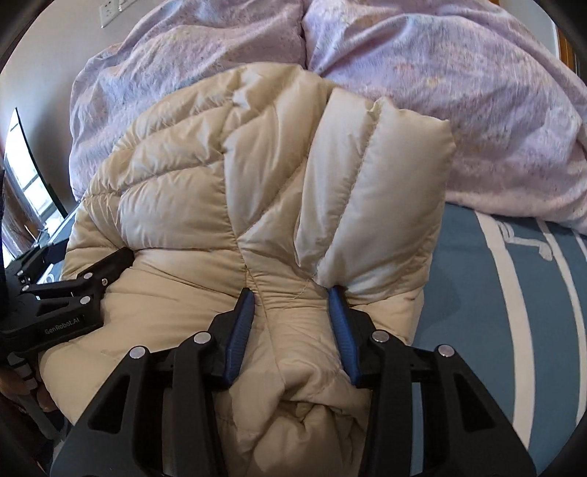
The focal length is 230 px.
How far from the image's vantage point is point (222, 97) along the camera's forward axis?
132 millimetres

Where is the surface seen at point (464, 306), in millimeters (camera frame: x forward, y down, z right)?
(132, 52, 133)

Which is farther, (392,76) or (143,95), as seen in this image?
(143,95)

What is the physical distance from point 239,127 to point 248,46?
0.19m

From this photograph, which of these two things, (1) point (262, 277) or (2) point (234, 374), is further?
(1) point (262, 277)

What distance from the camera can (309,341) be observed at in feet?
0.30

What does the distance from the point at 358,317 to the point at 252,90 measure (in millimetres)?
143

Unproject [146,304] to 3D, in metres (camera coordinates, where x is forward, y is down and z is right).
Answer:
(0.101, 0.036, -0.080)

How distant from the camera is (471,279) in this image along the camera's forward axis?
0.14 meters

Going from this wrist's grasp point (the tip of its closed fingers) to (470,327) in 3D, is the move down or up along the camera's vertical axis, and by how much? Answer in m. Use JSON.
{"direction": "down", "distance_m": 0.030}

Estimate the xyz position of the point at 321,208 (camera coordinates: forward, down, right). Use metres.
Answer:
(0.100, -0.013, 0.013)

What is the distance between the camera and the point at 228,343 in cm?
7.4

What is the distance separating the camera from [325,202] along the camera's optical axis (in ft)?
0.32

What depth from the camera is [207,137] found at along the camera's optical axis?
0.389ft

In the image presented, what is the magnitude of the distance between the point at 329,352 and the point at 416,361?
0.04m

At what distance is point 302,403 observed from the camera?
2.73 inches

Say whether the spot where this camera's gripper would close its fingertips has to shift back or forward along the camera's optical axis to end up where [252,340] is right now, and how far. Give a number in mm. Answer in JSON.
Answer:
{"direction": "back", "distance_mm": 34}

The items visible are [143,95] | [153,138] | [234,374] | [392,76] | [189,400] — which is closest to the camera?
[189,400]

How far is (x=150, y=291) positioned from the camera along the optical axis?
109 mm

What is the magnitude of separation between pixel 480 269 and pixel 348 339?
16.2 cm

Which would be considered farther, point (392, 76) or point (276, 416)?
point (392, 76)

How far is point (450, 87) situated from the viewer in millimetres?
141

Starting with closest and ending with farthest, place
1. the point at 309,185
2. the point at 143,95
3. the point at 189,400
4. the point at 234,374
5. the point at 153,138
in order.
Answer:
the point at 189,400 < the point at 234,374 < the point at 309,185 < the point at 153,138 < the point at 143,95

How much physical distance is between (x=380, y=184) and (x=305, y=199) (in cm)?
3.6

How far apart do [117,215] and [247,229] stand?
0.355 feet

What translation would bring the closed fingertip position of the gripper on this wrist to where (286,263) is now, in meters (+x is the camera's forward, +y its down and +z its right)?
(-0.011, -0.023, -0.004)

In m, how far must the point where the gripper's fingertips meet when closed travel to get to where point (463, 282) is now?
0.14
